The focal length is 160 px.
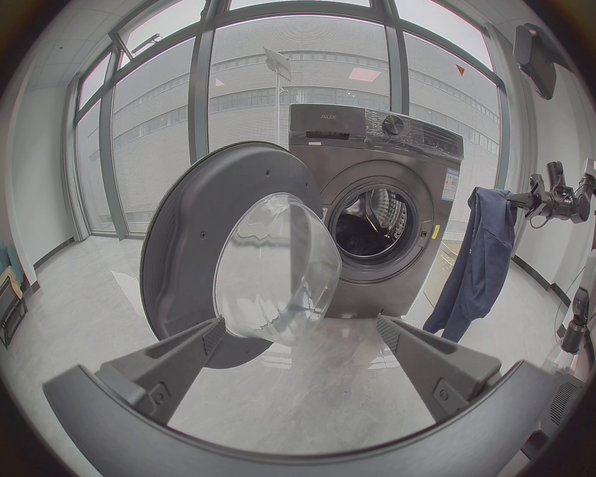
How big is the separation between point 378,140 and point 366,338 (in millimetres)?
759

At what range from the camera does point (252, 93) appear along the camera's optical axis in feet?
3.002

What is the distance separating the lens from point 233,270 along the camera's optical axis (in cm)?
20.9

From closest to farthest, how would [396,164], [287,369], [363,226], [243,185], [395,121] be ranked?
[243,185] < [395,121] < [396,164] < [287,369] < [363,226]

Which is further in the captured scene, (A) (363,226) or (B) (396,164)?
(A) (363,226)

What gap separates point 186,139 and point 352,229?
138.6cm

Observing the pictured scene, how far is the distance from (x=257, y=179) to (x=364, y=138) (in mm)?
353

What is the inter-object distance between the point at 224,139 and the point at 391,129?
1188mm

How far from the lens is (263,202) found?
238 millimetres

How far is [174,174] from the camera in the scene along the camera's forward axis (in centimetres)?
113.5

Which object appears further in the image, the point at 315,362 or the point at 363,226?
the point at 363,226

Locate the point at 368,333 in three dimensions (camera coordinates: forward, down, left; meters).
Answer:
(0.632, 0.433, -0.323)

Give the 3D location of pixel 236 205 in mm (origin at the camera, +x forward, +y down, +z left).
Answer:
(194, -41, 78)

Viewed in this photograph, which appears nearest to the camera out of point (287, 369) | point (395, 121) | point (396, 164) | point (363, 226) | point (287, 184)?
point (287, 184)

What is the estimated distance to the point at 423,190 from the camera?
431 millimetres

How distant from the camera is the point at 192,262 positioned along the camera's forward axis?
158 mm

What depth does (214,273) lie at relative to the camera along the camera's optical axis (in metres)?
0.187

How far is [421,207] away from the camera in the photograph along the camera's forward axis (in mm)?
461

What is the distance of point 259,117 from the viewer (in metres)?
0.993

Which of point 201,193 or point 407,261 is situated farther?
point 407,261

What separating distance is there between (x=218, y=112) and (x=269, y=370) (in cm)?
163.3

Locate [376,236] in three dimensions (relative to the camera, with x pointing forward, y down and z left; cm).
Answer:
(76.2, -0.8, -39.4)

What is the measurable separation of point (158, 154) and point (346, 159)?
62.94 inches
